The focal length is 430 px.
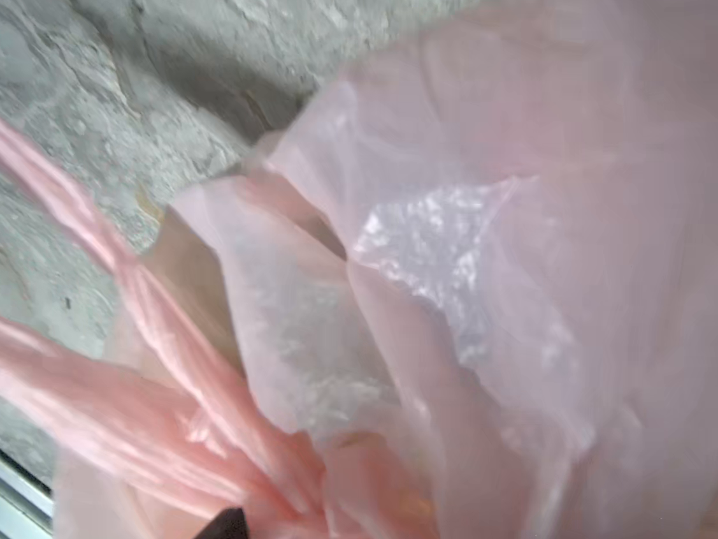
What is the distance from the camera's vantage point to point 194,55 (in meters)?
0.210

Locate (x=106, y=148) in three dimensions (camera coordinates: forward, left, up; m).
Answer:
(0.229, 0.119, 0.054)

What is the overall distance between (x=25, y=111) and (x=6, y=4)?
46mm

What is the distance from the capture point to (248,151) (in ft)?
0.680

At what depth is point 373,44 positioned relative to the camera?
186mm

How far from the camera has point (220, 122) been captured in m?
0.210

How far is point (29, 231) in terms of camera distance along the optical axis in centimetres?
24.8

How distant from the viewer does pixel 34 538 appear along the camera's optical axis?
0.888ft

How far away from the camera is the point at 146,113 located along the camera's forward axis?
0.220 metres

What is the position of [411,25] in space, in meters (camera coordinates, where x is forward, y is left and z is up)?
(0.180, -0.023, 0.095)

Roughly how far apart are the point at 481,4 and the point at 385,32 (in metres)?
0.040

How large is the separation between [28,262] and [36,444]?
9.7cm

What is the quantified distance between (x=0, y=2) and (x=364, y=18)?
0.180 metres

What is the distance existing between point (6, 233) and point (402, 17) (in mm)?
227

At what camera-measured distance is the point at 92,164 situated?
0.761 feet

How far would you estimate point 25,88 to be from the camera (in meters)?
0.238

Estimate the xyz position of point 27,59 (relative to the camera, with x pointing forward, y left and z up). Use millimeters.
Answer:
(236, 157, 94)

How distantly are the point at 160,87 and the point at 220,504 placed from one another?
0.601 feet
